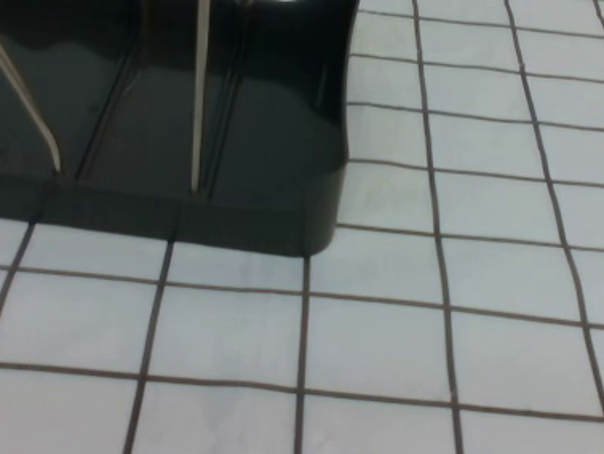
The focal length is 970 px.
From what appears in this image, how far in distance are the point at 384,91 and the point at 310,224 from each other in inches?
4.43

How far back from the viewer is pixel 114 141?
0.392 m

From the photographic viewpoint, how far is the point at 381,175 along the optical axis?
1.258ft

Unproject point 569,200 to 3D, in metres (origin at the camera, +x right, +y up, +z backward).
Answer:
(0.106, 0.010, -0.383)

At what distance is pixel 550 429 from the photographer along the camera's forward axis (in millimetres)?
300

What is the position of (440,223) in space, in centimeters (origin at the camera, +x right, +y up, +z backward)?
(5.2, 0.2, -36.5)

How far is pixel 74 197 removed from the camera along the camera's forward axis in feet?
1.105

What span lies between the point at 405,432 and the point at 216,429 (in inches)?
2.25

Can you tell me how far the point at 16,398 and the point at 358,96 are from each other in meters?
0.203

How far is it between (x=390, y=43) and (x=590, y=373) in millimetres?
200

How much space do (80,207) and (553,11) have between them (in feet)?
0.907

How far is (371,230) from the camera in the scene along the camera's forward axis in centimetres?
35.8

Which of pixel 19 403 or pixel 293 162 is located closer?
pixel 19 403

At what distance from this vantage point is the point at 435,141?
15.87 inches

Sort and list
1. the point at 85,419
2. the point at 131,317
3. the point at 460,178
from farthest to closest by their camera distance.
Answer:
the point at 460,178 > the point at 131,317 > the point at 85,419

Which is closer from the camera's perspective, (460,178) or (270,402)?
(270,402)

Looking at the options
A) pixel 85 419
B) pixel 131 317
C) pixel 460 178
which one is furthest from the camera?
pixel 460 178

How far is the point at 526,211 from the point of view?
375 mm

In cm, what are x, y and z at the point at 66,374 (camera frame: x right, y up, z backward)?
(-7.2, -4.5, -29.8)

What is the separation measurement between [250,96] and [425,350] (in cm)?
15.4

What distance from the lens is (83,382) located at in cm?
29.6

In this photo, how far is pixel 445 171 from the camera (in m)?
0.388

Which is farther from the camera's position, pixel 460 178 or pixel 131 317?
pixel 460 178
